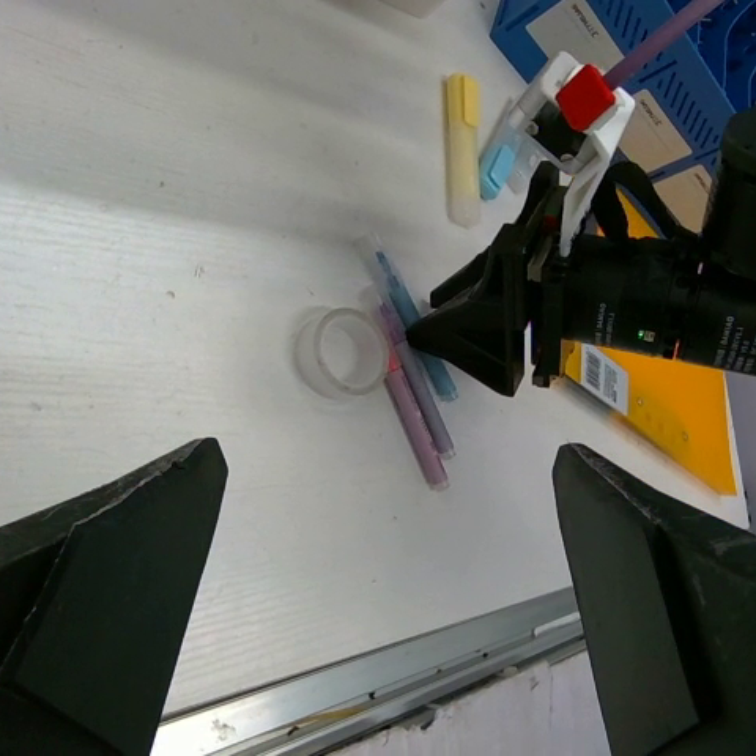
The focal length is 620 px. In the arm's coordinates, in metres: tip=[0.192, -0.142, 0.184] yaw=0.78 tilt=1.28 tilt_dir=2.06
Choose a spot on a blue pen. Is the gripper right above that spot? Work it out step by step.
Blue pen: pixel (386, 276)
Spot straight below the gripper: (129, 499)
Error right in the image ≈ 0.136 m
Error up in the image ≈ 0.147 m
Image right, in the arm's axes = (cos(yaw), sin(yaw)) = (cos(0.78), sin(0.78)) = (0.711, 0.703)
Image up, in the arm's axes = (-sin(yaw), cos(yaw)) = (-0.703, 0.711)
Move = error right * image right + error up * image up = 0.136 * (0.711, 0.703) + 0.147 * (-0.703, 0.711) = (-0.007, 0.200) m
Goal = tip + move = (0.192, -0.142) + (-0.007, 0.200) = (0.185, 0.058) m
Distance to move = sqrt((-0.007)^2 + 0.200^2) = 0.200 m
Lined up (within 0.02 m)? 0.200 >= 0.02, so no
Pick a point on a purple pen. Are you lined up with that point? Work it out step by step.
Purple pen: pixel (397, 386)
Spot straight below the gripper: (129, 499)
Error right in the image ≈ 0.145 m
Error up in the image ≈ 0.076 m
Image right, in the arm's axes = (cos(yaw), sin(yaw)) = (cos(0.78), sin(0.78)) = (0.711, 0.703)
Image up, in the arm's axes = (-sin(yaw), cos(yaw)) = (-0.703, 0.711)
Move = error right * image right + error up * image up = 0.145 * (0.711, 0.703) + 0.076 * (-0.703, 0.711) = (0.050, 0.156) m
Goal = tip + move = (0.192, -0.142) + (0.050, 0.156) = (0.242, 0.014) m
Distance to move = sqrt(0.050^2 + 0.156^2) = 0.164 m
Lined up (within 0.02 m)? 0.164 >= 0.02, so no
